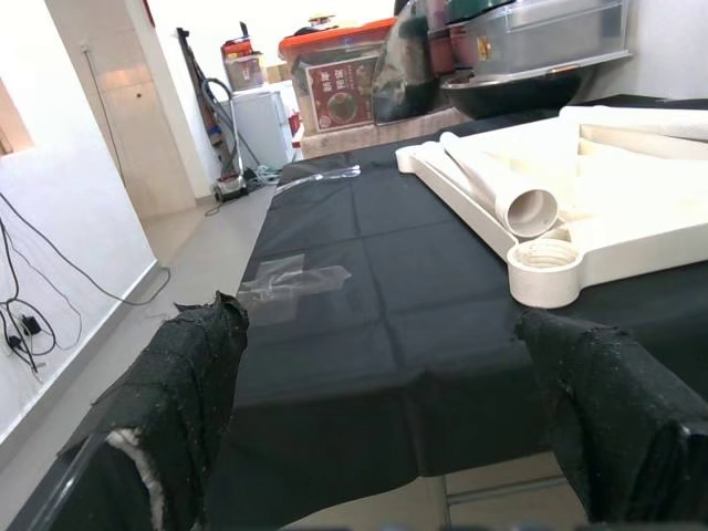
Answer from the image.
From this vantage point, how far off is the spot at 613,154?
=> about 635 mm
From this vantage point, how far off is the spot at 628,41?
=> about 976 mm
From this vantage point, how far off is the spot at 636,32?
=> about 950 mm
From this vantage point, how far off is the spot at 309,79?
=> about 1322 mm
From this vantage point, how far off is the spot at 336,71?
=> about 1313 mm
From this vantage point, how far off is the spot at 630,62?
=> about 988 mm
